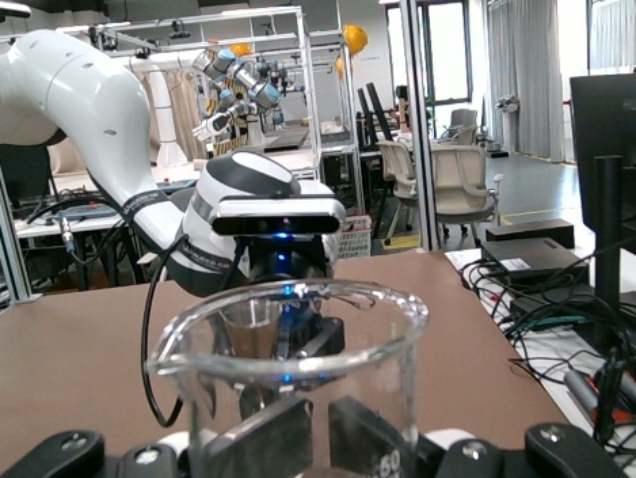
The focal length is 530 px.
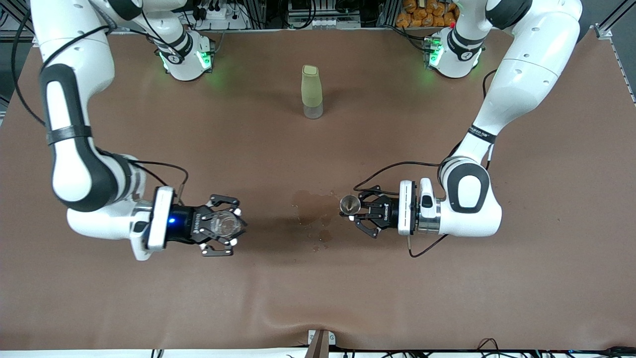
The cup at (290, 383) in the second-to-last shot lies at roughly 10 centimeters from the camera.
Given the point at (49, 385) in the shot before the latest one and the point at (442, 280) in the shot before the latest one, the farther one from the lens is the point at (442, 280) in the shot before the latest one.
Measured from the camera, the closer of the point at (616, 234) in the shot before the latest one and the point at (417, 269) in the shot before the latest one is the point at (616, 234) in the shot before the latest one.
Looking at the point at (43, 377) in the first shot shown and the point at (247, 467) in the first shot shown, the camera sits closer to the point at (247, 467) in the first shot shown.
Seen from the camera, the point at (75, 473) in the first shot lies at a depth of 10 centimeters.
